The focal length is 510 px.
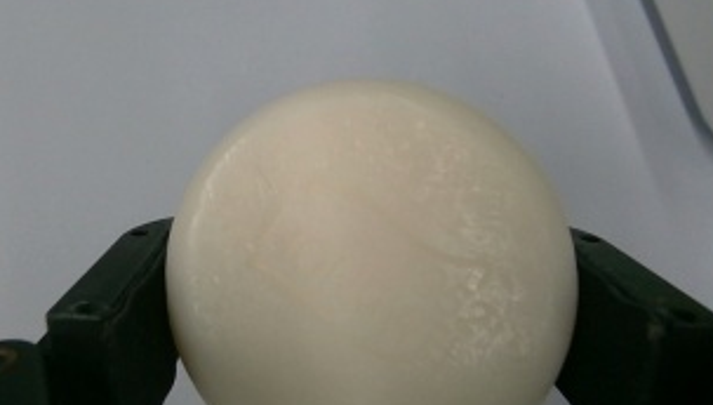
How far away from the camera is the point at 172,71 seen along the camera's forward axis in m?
0.16

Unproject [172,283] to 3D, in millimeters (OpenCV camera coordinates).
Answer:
(-27, 12, 74)

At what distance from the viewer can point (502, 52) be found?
162mm

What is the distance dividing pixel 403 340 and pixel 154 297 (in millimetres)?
37

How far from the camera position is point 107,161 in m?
0.15

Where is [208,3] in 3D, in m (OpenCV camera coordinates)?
(-0.048, -0.064, 0.162)

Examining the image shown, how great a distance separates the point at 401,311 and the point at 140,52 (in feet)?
0.43

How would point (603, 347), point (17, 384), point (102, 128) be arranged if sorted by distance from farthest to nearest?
1. point (102, 128)
2. point (603, 347)
3. point (17, 384)

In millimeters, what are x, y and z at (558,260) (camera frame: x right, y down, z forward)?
(29, 8, 77)

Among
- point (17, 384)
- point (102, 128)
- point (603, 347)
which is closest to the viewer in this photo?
point (17, 384)

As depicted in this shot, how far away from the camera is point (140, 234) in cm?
8.7

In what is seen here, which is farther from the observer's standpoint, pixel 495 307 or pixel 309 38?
pixel 309 38

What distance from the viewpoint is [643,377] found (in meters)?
0.07

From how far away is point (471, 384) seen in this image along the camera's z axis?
7.0cm

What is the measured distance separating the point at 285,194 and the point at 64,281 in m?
0.10

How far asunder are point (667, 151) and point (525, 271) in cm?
10.8

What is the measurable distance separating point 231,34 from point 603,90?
114 mm

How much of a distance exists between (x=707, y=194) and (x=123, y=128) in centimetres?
17.1

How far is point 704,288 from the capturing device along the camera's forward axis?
148mm

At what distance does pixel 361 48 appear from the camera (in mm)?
160

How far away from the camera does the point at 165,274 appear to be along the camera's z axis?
76 millimetres

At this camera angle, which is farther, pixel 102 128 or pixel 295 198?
pixel 102 128

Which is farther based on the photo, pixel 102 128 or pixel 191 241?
pixel 102 128
